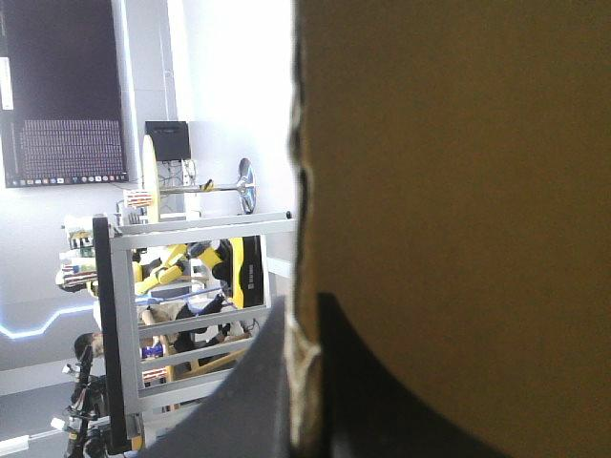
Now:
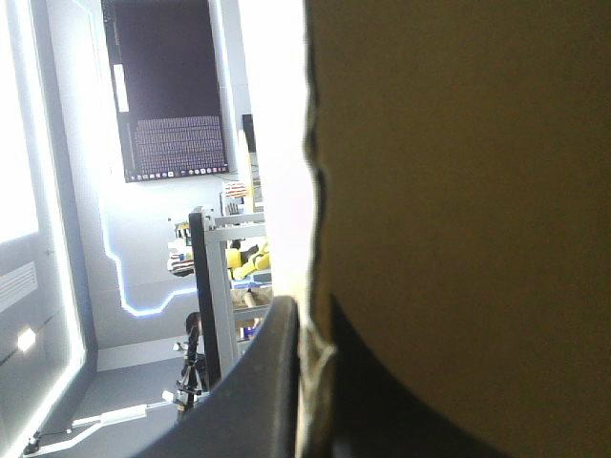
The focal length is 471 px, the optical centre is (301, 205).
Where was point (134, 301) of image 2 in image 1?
[10, 322]
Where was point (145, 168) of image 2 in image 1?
[30, 173]
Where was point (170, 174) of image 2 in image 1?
[60, 180]
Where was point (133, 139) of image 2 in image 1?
[17, 140]
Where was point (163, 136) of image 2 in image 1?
[54, 139]
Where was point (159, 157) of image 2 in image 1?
[48, 162]
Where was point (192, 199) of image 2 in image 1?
[85, 208]
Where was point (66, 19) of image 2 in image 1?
out of view
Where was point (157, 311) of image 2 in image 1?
[37, 332]
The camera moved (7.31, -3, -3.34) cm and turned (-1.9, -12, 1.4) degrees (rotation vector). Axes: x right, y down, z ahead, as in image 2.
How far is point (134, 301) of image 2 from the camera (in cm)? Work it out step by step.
Same point in image 1: (10, 322)
Lens distortion: small
With the camera's turn undone = (10, 322) rotated by (1.9, 12, -1.4) degrees = (136, 300)
Shift in x = 136 - 134 = 2 px, too small to triangulate
Estimated depth ~ 609.3 cm
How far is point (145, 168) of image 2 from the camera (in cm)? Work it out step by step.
Same point in image 1: (30, 173)
Lens distortion: small
With the camera's turn undone = (30, 173) rotated by (1.9, 12, -1.4) degrees = (147, 166)
Shift in x = 147 - 145 = 2 px, too small to triangulate
Estimated depth ~ 589.5 cm
